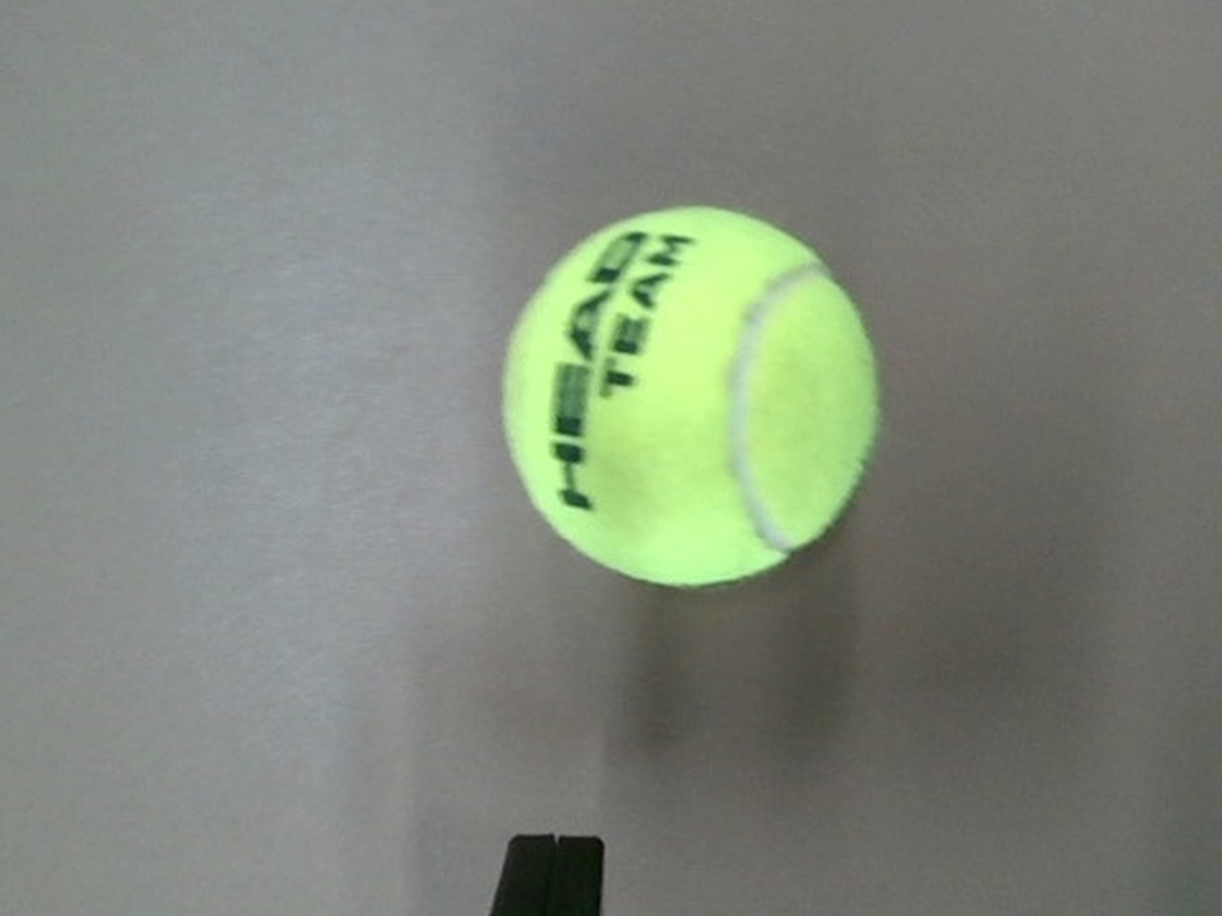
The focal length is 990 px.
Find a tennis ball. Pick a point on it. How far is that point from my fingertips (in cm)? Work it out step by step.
Where the fingertips would meet: pixel (553, 892), depth ≈ 16.4 cm
Tennis ball: pixel (690, 361), depth ≈ 15.1 cm
Ahead = object depth − fingertip depth = 15.1 − 16.4 = -1.3 cm
Right of the fingertips ≈ 2.2 cm
Down from the fingertips ≈ -8.6 cm
Straight-line distance = √(ahead² + right² + down²) = √((-1.3)² + 2.2² + (-8.6)²) = 9.0 cm
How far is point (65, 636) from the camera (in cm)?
20.6
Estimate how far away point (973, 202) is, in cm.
20.5
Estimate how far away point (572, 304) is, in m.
0.160
